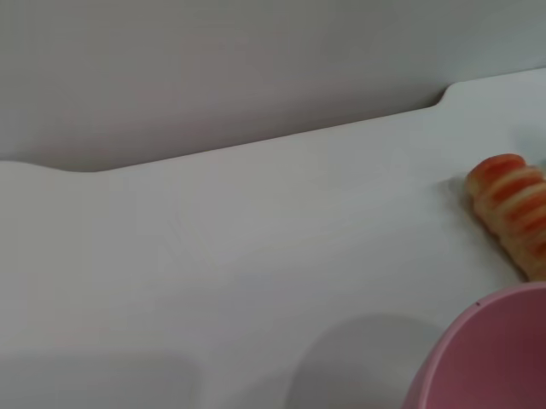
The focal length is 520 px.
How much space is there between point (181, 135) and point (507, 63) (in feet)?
1.176

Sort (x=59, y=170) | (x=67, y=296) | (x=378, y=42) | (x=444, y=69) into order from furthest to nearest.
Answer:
(x=444, y=69) → (x=378, y=42) → (x=59, y=170) → (x=67, y=296)

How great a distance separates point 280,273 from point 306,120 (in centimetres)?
17.0

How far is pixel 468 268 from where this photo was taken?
1.145 ft

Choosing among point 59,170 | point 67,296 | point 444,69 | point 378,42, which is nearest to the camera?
point 67,296

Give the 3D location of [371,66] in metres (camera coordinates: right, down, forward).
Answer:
(0.085, -0.114, 0.424)

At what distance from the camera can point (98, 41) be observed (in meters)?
0.286

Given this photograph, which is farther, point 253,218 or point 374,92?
point 374,92

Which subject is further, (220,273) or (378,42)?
(378,42)

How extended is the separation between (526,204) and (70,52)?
0.978ft

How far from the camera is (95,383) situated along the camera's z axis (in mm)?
241

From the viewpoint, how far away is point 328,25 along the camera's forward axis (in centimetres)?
36.3

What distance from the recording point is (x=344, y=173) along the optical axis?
0.383 metres

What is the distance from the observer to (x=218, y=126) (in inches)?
15.14

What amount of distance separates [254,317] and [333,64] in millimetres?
211

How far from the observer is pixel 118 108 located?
327 millimetres

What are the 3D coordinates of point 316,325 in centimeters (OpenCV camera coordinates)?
(2.7, 6.7, 29.1)

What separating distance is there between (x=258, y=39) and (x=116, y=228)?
0.152m

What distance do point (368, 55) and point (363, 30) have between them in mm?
29

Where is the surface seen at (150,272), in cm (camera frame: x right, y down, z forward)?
(-6.4, 3.6, 28.8)

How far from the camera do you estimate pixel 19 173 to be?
310 mm

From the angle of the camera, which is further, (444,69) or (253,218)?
(444,69)

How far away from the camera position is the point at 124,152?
0.356m
